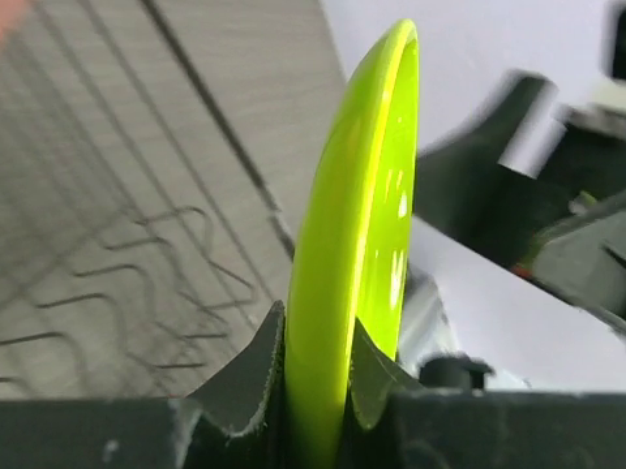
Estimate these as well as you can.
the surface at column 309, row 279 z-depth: 8.6 cm
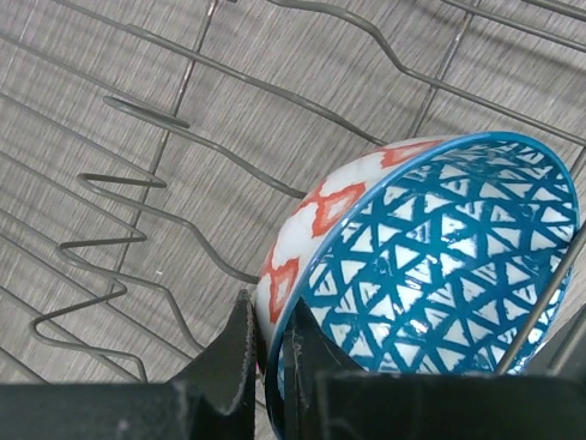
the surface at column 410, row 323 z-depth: 17.5 cm
